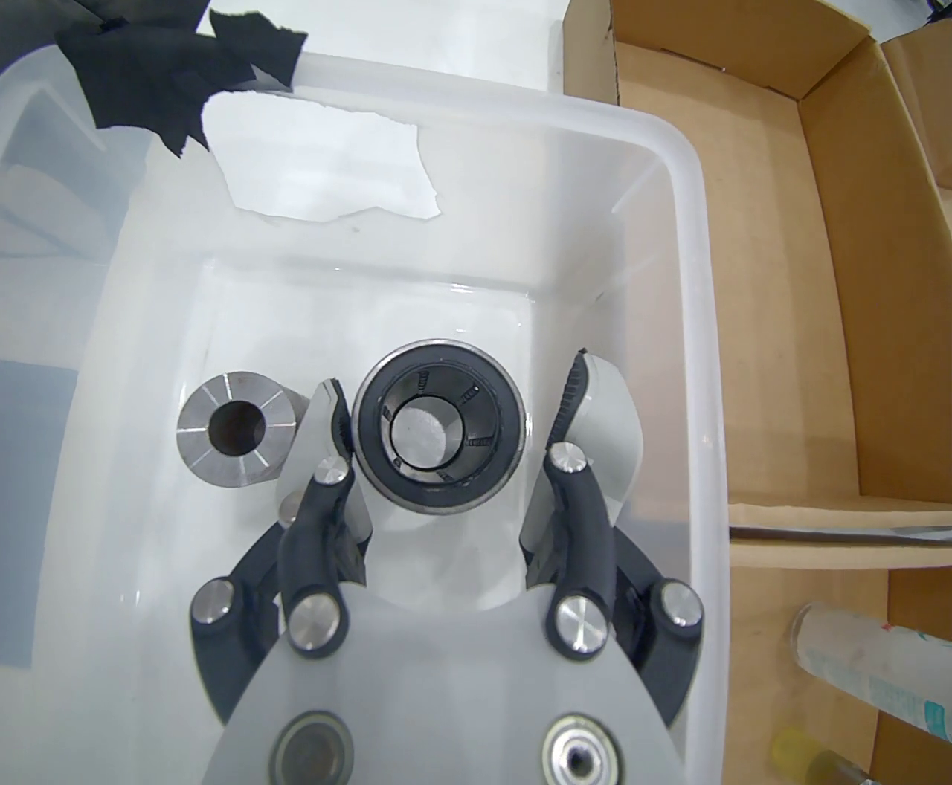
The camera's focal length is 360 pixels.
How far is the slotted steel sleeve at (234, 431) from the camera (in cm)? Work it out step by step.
True size ≈ 3.8 cm
Edge pixels: (213, 484), (258, 373)
Apparent size = √((258 - 213)² + (484 - 373)²) = 120 px
Depth = focal length × true size / apparent size = 360 × 3.8 / 120 = 11.4 cm
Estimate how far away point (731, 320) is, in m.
0.206
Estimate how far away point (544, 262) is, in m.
0.168
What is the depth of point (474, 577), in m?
0.164
